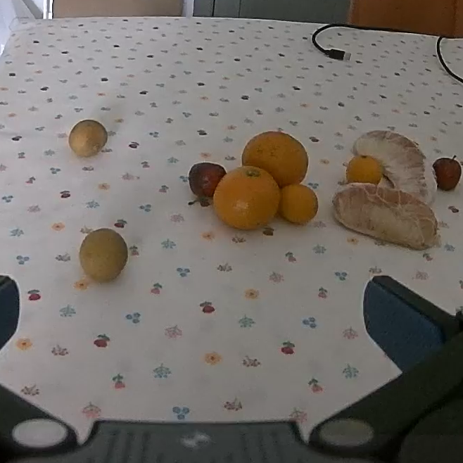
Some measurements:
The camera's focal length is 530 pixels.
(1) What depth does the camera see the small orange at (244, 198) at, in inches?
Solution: 11.9 inches
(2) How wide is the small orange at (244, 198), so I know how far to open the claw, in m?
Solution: 0.039 meters
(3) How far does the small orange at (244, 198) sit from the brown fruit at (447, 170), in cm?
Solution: 17.0 centimeters
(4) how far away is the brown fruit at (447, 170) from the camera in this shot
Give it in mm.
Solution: 360 millimeters
